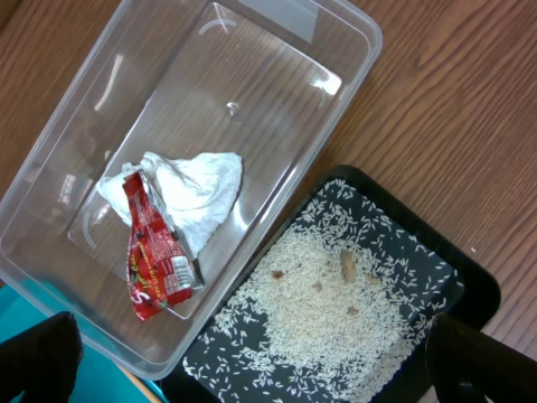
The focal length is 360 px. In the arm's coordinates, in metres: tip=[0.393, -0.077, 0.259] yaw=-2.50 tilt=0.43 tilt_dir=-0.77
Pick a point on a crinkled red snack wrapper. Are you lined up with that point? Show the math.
Crinkled red snack wrapper: at (161, 278)
Where the gripper would land: (272, 234)
Error right in the picture ≈ -0.104 m
Error up in the picture ≈ -0.040 m
Picture right, in the arm's axes = (cos(yaw), sin(yaw)) = (cos(-2.50), sin(-2.50)) = (-0.801, -0.598)
Picture up, in the arm's axes = (-sin(yaw), cos(yaw)) = (0.598, -0.801)
Move = error right * picture right + error up * picture up = -0.104 * (-0.801, -0.598) + (-0.040) * (0.598, -0.801) = (0.059, 0.094) m
New position = tip + move = (0.393, -0.077) + (0.059, 0.094) = (0.452, 0.017) m
Distance to move = sqrt(0.059^2 + 0.094^2) = 0.111 m
Lined up (within 0.02 m)? 0.111 >= 0.02, so no
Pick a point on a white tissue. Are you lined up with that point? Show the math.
White tissue: at (196, 183)
Where the gripper would land: (272, 234)
Error right in the picture ≈ -0.073 m
Error up in the picture ≈ 0.049 m
Picture right, in the arm's axes = (cos(yaw), sin(yaw)) = (cos(-2.50), sin(-2.50)) = (-0.801, -0.598)
Picture up, in the arm's axes = (-sin(yaw), cos(yaw)) = (0.598, -0.801)
Move = error right * picture right + error up * picture up = -0.073 * (-0.801, -0.598) + 0.049 * (0.598, -0.801) = (0.088, 0.004) m
New position = tip + move = (0.393, -0.077) + (0.088, 0.004) = (0.481, -0.073) m
Distance to move = sqrt(0.088^2 + 0.004^2) = 0.088 m
Lined up (within 0.02 m)? 0.088 >= 0.02, so no
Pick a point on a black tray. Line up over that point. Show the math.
Black tray: at (474, 294)
Where the gripper would land: (272, 234)
Error right in the picture ≈ 0.185 m
Error up in the picture ≈ -0.052 m
Picture right, in the arm's axes = (cos(yaw), sin(yaw)) = (cos(-2.50), sin(-2.50)) = (-0.801, -0.598)
Picture up, in the arm's axes = (-sin(yaw), cos(yaw)) = (0.598, -0.801)
Move = error right * picture right + error up * picture up = 0.185 * (-0.801, -0.598) + (-0.052) * (0.598, -0.801) = (-0.179, -0.069) m
New position = tip + move = (0.393, -0.077) + (-0.179, -0.069) = (0.214, -0.146) m
Distance to move = sqrt((-0.179)^2 + (-0.069)^2) = 0.192 m
Lined up already (within 0.02 m)? 0.192 >= 0.02, so no
